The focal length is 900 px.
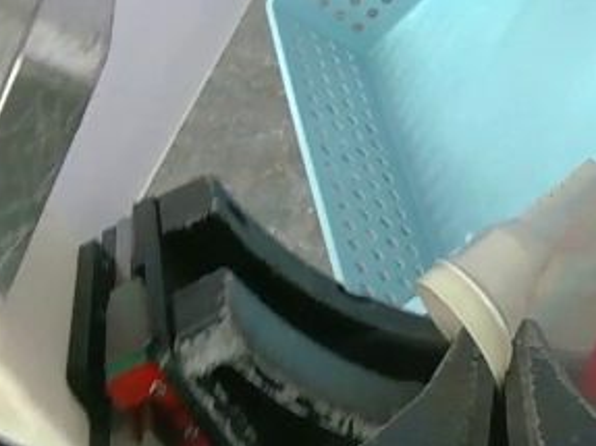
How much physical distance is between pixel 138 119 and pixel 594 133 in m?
0.527

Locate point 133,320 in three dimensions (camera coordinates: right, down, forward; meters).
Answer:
(-0.025, 0.016, 0.156)

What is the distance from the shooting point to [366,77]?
0.615 meters

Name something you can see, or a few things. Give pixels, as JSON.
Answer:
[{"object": "slider", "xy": [476, 293]}]

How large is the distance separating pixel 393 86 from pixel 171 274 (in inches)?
18.04

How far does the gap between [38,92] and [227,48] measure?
2.297 ft

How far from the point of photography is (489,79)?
536 mm

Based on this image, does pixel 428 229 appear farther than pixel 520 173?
Yes

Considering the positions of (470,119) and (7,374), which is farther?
(470,119)

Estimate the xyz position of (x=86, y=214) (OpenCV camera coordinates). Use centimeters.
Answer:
(-18.9, -0.8, 90.6)

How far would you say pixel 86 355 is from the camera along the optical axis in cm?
15.2

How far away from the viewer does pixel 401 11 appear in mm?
620

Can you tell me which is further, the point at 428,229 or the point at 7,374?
the point at 428,229

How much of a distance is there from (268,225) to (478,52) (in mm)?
202

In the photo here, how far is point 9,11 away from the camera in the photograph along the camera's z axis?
0.122 metres

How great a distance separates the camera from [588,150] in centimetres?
45.6

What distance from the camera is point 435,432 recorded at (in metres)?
0.095

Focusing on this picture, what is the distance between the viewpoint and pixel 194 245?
0.178 meters
